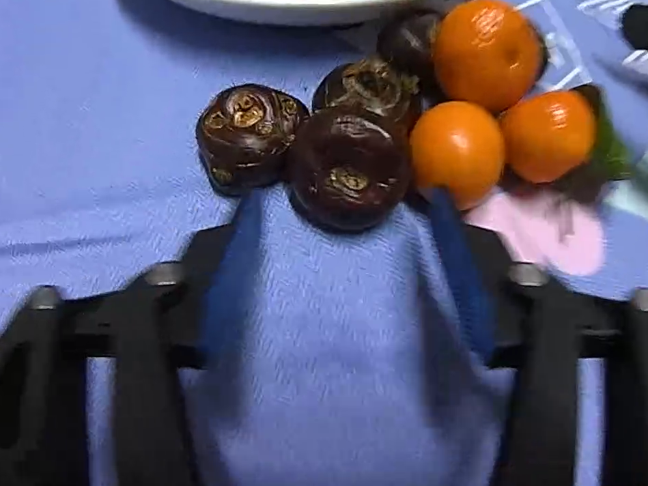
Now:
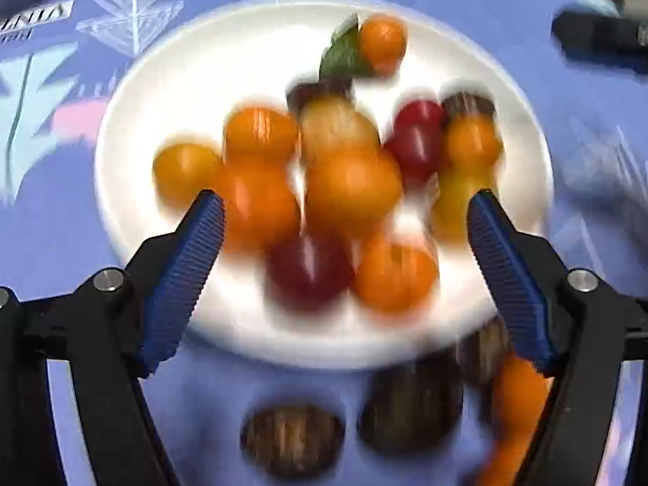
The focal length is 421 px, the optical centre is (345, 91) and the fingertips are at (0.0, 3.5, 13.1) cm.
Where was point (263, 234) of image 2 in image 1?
out of view
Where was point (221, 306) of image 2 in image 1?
out of view
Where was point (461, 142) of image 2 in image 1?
out of view
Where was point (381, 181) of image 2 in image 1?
out of view
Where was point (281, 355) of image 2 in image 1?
[252, 13]
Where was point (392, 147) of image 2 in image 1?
out of view
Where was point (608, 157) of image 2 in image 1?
out of view
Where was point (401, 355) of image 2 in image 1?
[355, 15]
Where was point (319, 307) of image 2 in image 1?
out of view
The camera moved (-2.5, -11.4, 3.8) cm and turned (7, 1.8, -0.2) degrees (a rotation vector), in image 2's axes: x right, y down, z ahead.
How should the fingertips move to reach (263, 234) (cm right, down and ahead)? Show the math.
Same point in image 1: out of view, so can't triangulate
Estimated depth ≈ 17.1 cm
Right of the camera ≈ -3.5 cm
Down from the camera ≈ 6.2 cm
From the fingertips = (right, down, depth) - fingertips = (-3.5, 6.2, 17.1) - (0.0, 3.5, 13.1) = (-3.5, 2.7, 4.0) cm
Would closing now pinch that exact spot? no
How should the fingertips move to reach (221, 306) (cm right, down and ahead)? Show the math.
Same point in image 1: out of view, so can't triangulate
Estimated depth ≈ 15.4 cm
Right of the camera ≈ -5.2 cm
Down from the camera ≈ 9.0 cm
From the fingertips = (right, down, depth) - fingertips = (-5.2, 9.0, 15.4) - (0.0, 3.5, 13.1) = (-5.2, 5.5, 2.3) cm
Would closing now pinch that exact spot? no
